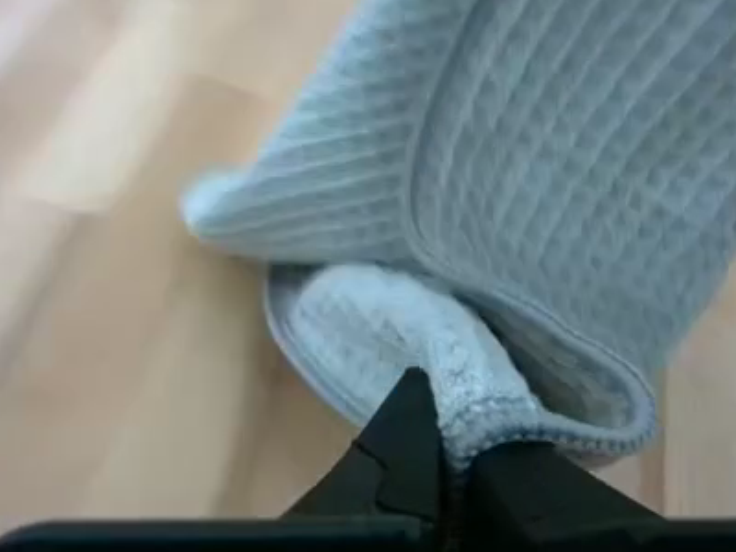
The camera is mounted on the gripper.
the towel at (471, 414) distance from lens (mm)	86
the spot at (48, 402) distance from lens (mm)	226
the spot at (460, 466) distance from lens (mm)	80
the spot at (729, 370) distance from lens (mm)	272
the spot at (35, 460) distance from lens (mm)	215
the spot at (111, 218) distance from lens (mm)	267
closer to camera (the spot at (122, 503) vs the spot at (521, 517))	spot at (521, 517)
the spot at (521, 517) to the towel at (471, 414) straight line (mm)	27
